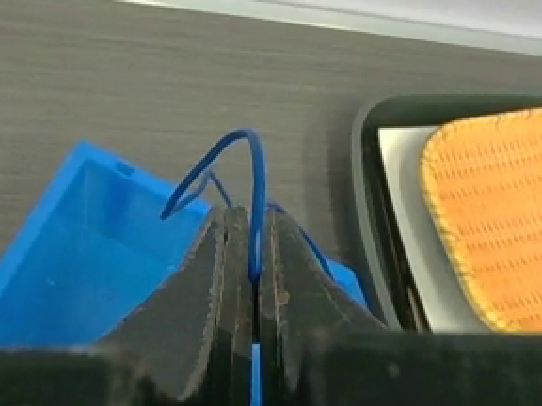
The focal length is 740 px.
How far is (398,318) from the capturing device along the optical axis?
23.51 inches

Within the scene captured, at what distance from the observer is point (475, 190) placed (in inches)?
23.78

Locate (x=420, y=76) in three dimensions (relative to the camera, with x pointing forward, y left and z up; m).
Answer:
(0.727, -0.148, 0.126)

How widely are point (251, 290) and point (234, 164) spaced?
1.754ft

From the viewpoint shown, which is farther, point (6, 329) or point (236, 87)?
point (236, 87)

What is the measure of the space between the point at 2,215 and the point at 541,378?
0.574 metres

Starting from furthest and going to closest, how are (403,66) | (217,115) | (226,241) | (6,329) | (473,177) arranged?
(403,66)
(217,115)
(473,177)
(6,329)
(226,241)

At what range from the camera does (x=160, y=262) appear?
57.9 cm

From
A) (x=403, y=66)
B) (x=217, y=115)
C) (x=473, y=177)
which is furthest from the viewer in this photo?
(x=403, y=66)

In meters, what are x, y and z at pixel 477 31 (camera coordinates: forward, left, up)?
(0.779, -0.221, 0.185)

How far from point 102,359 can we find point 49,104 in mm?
612

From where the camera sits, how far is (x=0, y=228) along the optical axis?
1.843 feet

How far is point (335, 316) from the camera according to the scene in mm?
91

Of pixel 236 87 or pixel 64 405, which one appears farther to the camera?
pixel 236 87

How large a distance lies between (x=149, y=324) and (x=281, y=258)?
0.030 m

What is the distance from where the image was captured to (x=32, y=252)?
46.1 centimetres

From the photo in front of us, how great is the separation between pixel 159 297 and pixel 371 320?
1.10 inches

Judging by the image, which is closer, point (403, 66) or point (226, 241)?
point (226, 241)

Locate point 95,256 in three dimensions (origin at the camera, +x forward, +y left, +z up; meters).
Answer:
(0.568, 0.134, -0.040)

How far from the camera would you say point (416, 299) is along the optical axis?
0.592 metres

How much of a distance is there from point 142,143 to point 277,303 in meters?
0.540

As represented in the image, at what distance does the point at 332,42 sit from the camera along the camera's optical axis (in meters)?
0.716

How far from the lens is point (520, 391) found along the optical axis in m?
0.034
